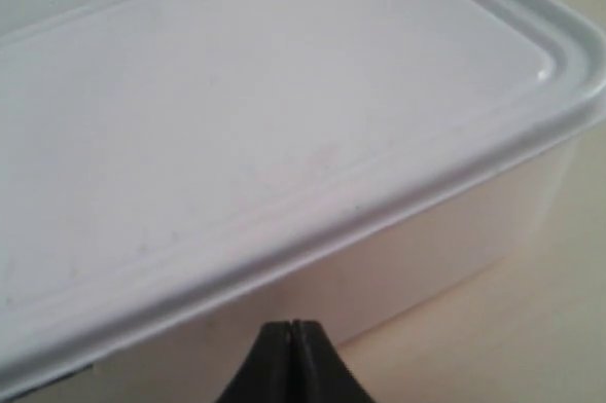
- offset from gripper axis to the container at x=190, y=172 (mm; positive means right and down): (-24, -41)
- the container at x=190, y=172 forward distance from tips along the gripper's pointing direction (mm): 16
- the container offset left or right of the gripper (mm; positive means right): -24
